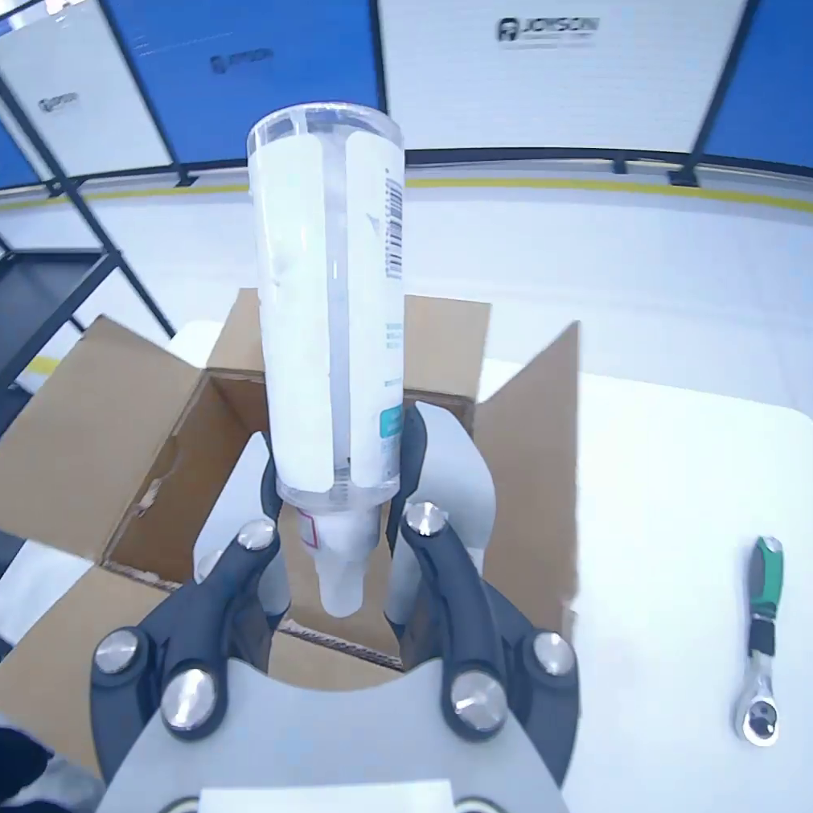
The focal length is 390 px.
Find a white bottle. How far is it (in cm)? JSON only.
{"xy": [326, 166], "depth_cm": 7.9}
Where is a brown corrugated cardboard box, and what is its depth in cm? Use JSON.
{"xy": [119, 457], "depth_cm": 37.1}
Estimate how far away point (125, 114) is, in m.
2.332
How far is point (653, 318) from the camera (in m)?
1.382
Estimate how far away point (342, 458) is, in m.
0.097
